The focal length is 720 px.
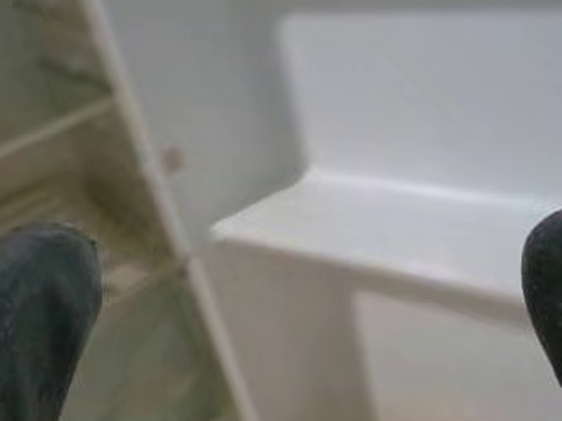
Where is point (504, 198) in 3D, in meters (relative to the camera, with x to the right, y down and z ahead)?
(0.124, -0.007, 0.392)

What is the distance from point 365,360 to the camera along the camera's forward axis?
0.588 m

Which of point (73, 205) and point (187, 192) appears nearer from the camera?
point (187, 192)

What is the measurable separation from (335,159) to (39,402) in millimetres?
391

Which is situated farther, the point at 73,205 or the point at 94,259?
the point at 73,205

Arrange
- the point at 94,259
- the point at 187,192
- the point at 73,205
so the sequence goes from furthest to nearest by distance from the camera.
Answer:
the point at 73,205 > the point at 187,192 > the point at 94,259

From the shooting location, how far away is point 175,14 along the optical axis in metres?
0.419

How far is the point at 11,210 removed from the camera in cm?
85.9

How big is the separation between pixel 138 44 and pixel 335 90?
0.120 metres

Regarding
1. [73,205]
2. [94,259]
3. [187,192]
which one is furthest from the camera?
[73,205]

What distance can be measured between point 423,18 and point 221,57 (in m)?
0.135

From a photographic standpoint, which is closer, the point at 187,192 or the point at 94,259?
the point at 94,259

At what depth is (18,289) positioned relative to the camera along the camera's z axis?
7.4cm

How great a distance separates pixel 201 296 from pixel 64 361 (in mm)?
410

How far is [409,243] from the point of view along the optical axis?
0.395 m

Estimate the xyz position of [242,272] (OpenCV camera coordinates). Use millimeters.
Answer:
(-28, 45, 509)

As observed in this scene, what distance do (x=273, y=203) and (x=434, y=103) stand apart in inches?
5.26

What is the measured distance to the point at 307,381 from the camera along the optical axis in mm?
593

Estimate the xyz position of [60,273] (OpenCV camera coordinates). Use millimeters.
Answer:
(-28, 8, 88)

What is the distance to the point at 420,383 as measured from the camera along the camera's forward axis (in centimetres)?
56.0

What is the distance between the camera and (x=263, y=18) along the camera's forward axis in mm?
432

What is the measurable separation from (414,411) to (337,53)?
0.318m

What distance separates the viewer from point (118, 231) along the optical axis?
2.583 ft
